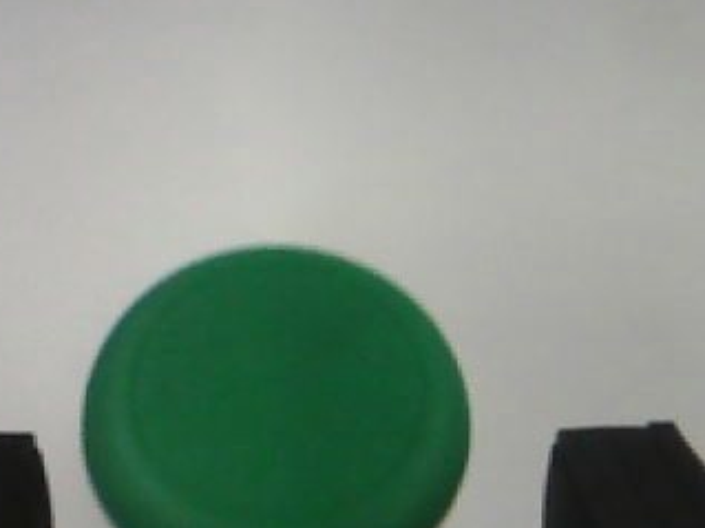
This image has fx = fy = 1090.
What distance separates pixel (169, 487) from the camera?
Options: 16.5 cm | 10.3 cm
10.3 cm
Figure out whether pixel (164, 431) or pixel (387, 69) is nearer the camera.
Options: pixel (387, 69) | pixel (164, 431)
pixel (164, 431)
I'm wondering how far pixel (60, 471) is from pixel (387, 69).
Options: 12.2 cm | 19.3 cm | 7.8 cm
12.2 cm
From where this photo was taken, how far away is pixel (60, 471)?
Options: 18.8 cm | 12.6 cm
18.8 cm
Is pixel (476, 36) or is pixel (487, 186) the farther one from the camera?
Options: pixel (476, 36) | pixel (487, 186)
pixel (476, 36)
